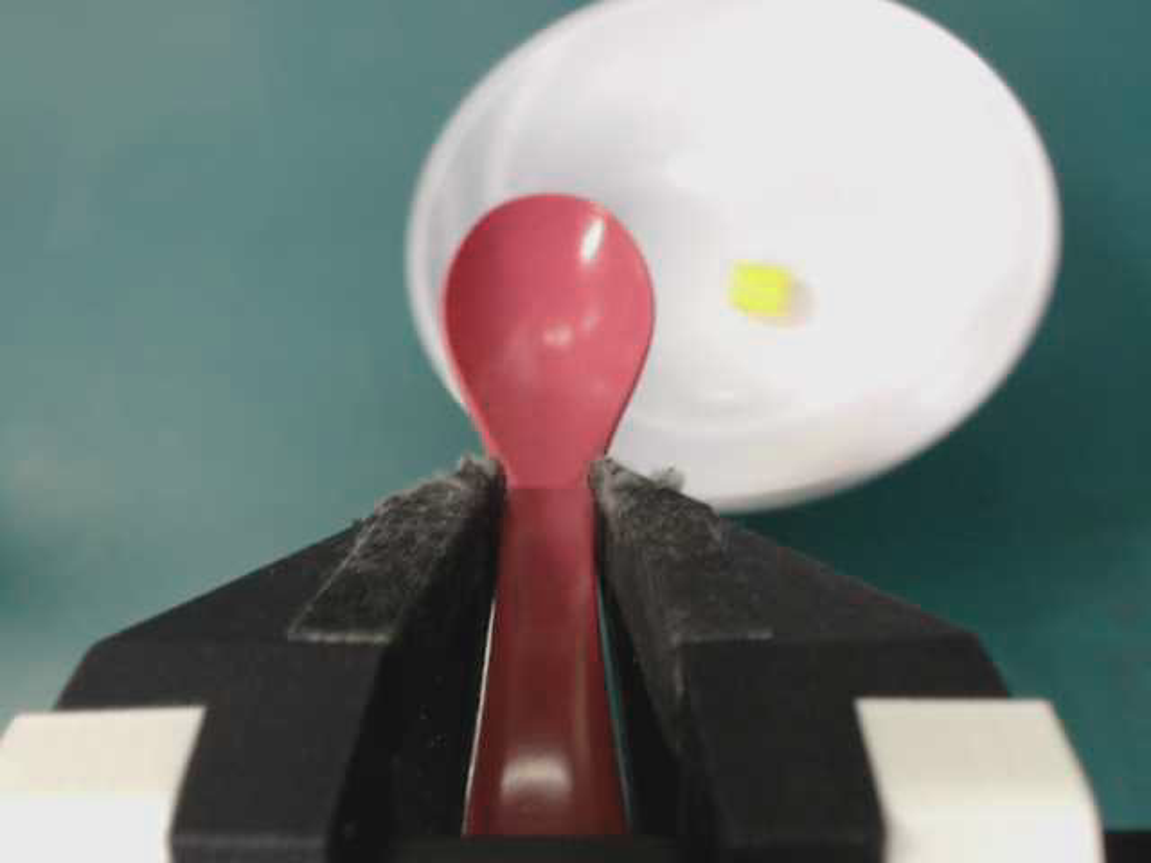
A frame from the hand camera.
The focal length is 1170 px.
width of the block near (759, 290)? Use centimeters.

1.6

Depth of the block near (759, 290) from the viewer? Use centimeters.

32.8

If I'm looking through this camera, how far away is the bowl near (936, 162)? Use centimeters.

31.7

